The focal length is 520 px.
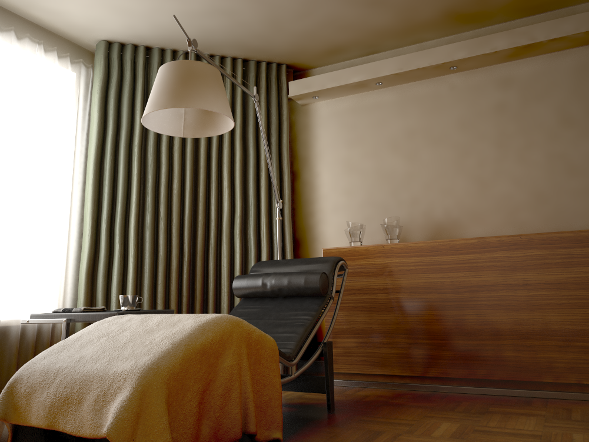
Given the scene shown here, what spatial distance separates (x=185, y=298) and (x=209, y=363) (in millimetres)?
1971

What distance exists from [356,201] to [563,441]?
89.0 inches

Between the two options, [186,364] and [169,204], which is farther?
[169,204]

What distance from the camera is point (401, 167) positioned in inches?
154

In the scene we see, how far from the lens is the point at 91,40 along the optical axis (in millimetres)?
3770

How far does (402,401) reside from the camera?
295cm

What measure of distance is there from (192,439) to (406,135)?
9.27 ft

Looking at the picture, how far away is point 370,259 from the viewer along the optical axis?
3484 millimetres

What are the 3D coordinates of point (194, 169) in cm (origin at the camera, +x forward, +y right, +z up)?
(398, -77, 40)

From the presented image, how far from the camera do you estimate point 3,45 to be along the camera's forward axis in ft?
10.6

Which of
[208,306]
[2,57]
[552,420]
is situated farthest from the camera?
[208,306]

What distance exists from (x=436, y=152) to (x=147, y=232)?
2169 mm

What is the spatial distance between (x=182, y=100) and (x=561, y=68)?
2.64m

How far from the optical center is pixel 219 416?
1.86 m

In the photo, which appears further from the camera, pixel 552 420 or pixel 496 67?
pixel 496 67

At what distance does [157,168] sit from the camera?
3.87 m

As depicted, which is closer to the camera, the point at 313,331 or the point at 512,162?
the point at 313,331

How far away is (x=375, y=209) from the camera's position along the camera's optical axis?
3.97 m

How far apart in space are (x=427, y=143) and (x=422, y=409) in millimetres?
1911

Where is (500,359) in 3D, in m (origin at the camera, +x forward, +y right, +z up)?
(3.06, 1.18, -0.79)

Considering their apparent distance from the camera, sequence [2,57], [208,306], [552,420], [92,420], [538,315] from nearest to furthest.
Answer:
[92,420] → [552,420] → [538,315] → [2,57] → [208,306]

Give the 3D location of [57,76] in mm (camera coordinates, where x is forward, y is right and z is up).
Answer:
(3592, -1678, 1022)

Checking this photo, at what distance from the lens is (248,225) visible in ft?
13.1
